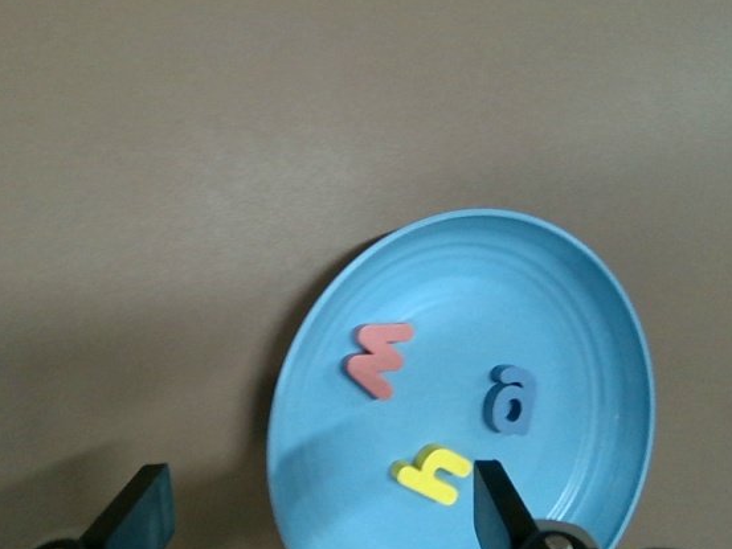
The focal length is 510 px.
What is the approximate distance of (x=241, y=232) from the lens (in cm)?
21.3

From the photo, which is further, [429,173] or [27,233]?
[429,173]

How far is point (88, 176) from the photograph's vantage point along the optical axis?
19.3 cm

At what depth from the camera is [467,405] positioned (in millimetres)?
246

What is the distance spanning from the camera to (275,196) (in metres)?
0.218

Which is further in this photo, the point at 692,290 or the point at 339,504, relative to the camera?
the point at 692,290

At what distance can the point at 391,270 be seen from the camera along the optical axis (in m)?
0.226

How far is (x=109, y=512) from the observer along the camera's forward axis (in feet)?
0.386

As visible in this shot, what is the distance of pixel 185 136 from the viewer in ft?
0.675

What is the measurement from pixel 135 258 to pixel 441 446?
0.158 m

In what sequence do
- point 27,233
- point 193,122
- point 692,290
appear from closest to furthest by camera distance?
point 27,233 → point 193,122 → point 692,290

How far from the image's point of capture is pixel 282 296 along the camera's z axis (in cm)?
21.9

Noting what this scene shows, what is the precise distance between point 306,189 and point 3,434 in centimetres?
14.9

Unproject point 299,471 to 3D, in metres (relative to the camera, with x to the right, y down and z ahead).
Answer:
(-0.027, 0.081, 0.208)

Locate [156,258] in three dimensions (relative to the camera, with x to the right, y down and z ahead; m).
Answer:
(-0.083, -0.006, 0.202)

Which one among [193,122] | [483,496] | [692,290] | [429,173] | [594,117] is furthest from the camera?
[692,290]

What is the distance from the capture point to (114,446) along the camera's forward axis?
0.195m

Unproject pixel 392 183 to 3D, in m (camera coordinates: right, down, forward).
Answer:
(0.012, -0.042, 0.237)

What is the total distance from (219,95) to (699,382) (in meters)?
0.310

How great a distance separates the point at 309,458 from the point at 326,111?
150 mm

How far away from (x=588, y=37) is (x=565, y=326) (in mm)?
156

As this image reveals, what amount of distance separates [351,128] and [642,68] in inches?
7.15

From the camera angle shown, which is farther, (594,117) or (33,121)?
(594,117)
